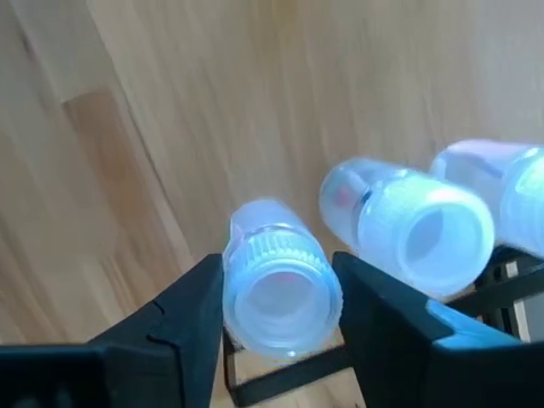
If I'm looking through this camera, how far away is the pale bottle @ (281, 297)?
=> 9.6 cm
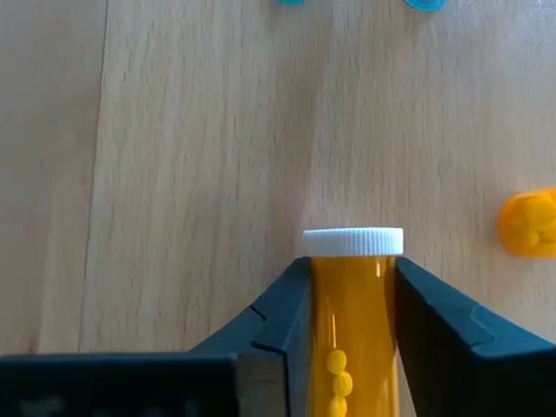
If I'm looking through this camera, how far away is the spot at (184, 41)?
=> 11.1 cm
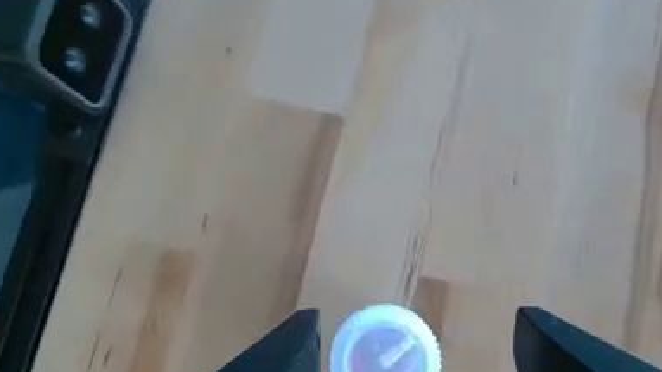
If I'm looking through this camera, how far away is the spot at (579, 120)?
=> 22.3 cm
